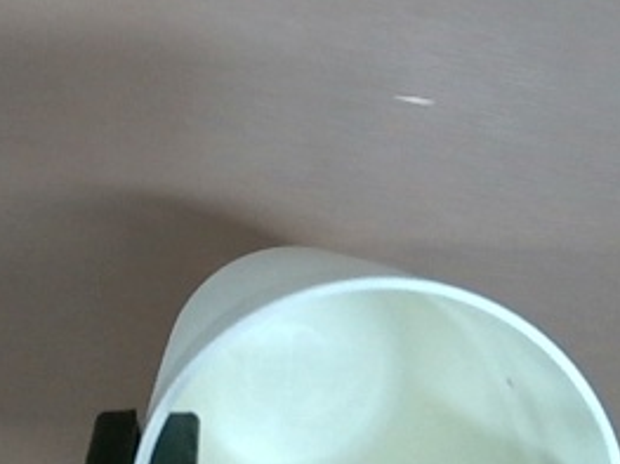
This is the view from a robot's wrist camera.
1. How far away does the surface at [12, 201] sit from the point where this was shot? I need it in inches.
roughly 9.2 in
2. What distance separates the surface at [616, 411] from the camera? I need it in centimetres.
roughly 25.9 cm
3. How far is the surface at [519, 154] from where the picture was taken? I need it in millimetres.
roughly 245 mm
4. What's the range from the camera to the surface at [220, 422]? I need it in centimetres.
roughly 21.3 cm
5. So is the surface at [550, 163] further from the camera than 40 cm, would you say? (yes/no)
no
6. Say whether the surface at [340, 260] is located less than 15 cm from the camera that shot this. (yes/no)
no
